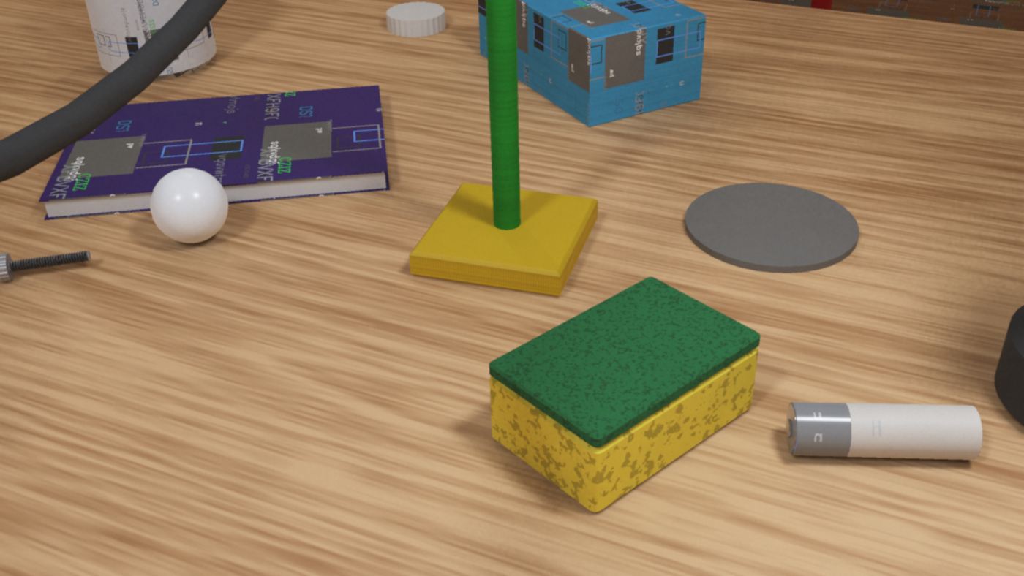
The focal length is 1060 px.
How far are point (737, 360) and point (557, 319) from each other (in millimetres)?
108

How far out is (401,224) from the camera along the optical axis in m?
0.58

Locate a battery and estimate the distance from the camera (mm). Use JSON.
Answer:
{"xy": [883, 430], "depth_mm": 404}

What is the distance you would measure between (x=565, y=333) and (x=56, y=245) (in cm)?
30.7

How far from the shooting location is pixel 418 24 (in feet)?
2.72

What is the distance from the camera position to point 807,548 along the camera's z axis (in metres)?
0.38

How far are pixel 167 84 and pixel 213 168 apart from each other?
7.07 inches

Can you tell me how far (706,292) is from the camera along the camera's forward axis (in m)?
0.52

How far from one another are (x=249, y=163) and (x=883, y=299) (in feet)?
1.18

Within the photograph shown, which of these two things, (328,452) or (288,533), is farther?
(328,452)

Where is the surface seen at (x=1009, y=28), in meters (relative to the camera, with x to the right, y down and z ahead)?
(1.536, -0.802, 3.263)

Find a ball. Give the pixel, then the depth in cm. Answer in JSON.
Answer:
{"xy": [189, 205], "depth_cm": 54.5}

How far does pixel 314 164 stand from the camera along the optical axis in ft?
2.03

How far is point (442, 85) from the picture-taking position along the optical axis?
2.456 feet

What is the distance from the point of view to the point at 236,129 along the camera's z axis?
66.4cm

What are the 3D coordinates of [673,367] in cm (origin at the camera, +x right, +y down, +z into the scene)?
(6.2, 3.0, 40.5)

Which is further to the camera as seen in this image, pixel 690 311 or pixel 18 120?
pixel 18 120

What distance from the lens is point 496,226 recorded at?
54.7 cm

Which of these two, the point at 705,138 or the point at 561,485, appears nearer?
the point at 561,485
